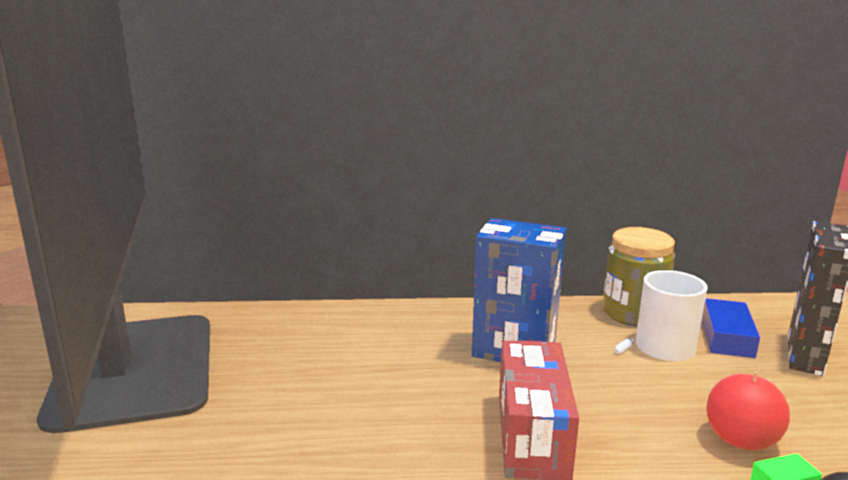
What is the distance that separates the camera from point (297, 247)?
1238mm

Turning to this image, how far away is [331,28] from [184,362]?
1.882 feet

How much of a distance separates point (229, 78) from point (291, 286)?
1.244ft

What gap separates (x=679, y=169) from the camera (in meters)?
1.225

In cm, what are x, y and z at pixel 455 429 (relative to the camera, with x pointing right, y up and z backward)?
(3.3, -19.6, -72.3)

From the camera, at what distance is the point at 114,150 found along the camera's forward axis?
0.794m

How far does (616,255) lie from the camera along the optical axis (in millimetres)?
916

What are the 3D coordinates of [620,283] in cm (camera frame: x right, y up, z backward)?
(25.8, -5.7, -91.9)

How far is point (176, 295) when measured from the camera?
1.259m

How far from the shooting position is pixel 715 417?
68.8 centimetres

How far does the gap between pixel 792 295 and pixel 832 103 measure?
391mm

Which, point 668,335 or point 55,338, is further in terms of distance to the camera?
point 668,335

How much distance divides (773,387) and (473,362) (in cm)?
32.5

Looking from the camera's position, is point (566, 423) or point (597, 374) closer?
point (566, 423)

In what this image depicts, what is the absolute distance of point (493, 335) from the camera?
83.5 cm

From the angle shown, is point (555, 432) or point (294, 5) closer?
point (555, 432)

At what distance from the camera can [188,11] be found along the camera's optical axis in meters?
1.085
